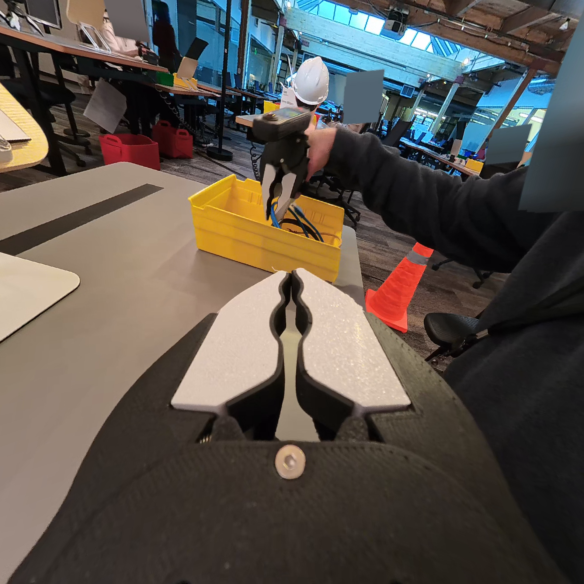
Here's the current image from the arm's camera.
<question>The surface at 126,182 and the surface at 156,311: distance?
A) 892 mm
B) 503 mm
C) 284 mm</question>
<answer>B</answer>
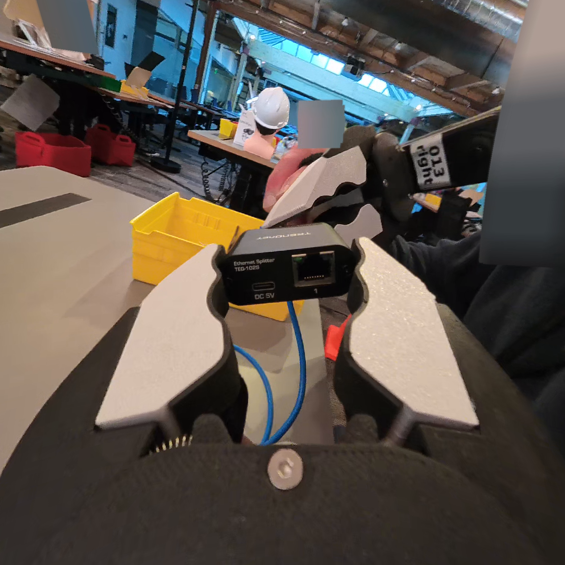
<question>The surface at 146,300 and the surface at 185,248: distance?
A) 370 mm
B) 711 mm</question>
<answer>A</answer>
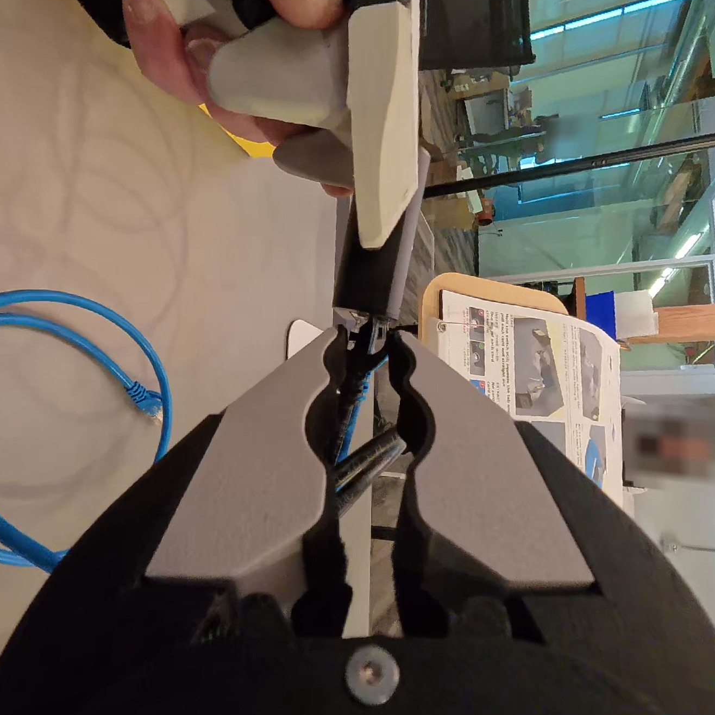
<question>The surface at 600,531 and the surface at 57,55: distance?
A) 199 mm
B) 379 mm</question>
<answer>B</answer>
